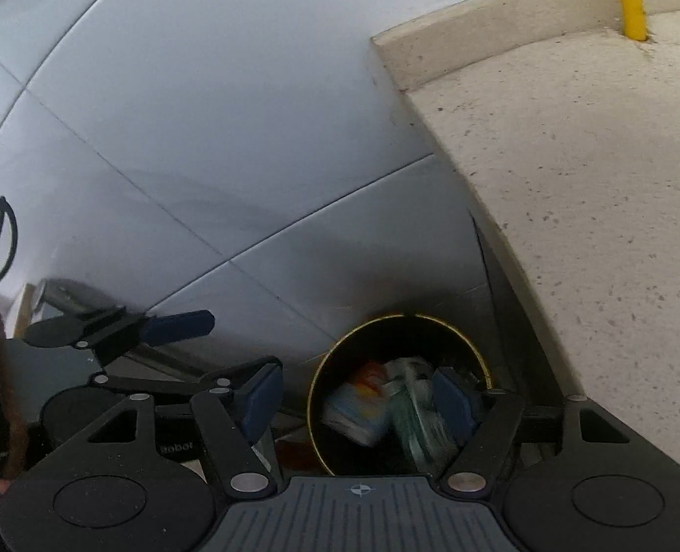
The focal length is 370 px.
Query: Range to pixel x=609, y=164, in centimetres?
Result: 13.0 cm or so.
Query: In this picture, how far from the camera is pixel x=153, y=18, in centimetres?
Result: Estimated at 15.6 cm.
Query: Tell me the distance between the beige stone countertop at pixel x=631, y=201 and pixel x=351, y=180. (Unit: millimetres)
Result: 214 mm or so.
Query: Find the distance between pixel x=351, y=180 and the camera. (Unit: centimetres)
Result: The camera is 29.2 cm from pixel x=351, y=180.
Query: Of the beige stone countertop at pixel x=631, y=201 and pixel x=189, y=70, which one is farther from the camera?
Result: The farther one is pixel x=189, y=70.
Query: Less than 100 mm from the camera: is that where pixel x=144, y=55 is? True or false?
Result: false
